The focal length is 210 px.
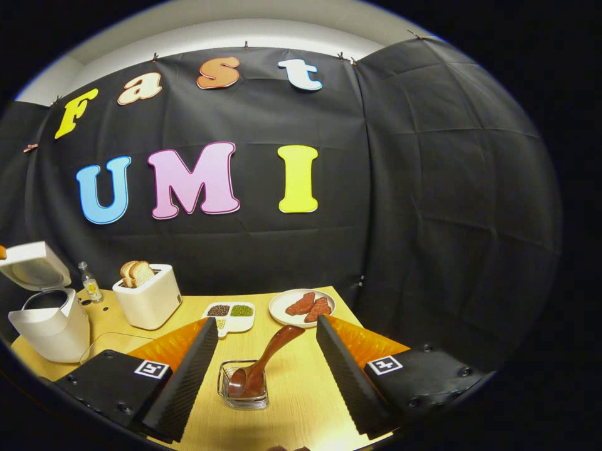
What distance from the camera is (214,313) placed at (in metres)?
0.508

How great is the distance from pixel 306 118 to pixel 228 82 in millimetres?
390

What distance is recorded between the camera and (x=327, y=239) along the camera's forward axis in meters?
0.855

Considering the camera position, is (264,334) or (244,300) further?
(244,300)

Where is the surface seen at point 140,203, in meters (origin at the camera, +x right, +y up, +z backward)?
(-0.607, 0.106, -0.580)

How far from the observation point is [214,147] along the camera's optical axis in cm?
64.7

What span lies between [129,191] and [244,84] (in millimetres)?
712

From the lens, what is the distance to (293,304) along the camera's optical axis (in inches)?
22.69

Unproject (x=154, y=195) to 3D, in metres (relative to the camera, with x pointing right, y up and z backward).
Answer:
(-0.545, 0.139, -0.597)

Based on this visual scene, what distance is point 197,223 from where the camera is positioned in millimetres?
671

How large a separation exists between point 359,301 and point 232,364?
79.4 centimetres

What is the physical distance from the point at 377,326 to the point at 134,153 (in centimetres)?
142.5

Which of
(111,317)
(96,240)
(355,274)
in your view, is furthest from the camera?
(355,274)

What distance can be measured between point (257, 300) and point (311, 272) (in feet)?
1.008

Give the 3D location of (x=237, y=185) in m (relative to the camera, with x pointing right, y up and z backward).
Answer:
(-0.230, 0.173, -0.701)

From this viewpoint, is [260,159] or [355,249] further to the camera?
[355,249]

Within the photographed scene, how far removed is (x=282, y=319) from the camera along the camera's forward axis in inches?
19.63

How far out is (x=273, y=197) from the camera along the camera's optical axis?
75.1cm

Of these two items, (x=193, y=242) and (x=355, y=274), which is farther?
(x=355, y=274)

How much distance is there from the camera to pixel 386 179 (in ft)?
2.695

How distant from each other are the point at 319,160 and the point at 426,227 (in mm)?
533

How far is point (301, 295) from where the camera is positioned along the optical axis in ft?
2.085

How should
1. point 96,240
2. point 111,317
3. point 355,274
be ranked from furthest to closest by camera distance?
point 355,274 > point 96,240 > point 111,317
